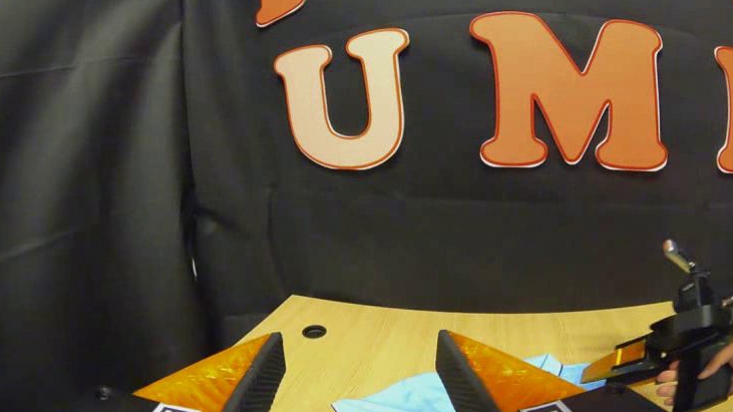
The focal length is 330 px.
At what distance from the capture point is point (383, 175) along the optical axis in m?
0.649

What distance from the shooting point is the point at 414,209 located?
653 millimetres

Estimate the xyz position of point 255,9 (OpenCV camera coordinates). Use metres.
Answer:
(-0.269, -0.544, 0.611)

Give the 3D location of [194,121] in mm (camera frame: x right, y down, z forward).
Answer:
(-438, -242, 707)

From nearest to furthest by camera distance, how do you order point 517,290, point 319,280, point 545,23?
point 545,23 < point 517,290 < point 319,280

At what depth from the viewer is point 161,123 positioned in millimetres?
650

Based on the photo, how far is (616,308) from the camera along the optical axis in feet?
1.829

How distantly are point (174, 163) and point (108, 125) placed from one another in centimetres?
20.7

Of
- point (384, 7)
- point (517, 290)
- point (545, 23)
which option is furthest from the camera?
point (517, 290)

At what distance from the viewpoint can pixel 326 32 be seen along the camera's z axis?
576mm

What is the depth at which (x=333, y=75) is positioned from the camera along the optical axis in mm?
607

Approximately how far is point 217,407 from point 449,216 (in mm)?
596

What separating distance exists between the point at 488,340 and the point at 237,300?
651 mm

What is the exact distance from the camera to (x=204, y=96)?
2.278 feet

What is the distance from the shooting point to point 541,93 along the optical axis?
0.476 m

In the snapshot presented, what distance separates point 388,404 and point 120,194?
728 millimetres

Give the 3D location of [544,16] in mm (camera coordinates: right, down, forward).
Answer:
(328, -386, 418)

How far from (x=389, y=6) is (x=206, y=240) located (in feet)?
2.467

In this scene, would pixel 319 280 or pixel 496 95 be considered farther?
pixel 319 280

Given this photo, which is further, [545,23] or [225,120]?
[225,120]

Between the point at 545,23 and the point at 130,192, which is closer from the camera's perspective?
the point at 545,23

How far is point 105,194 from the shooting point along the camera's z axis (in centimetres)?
53.7

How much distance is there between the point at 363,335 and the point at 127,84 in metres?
0.865
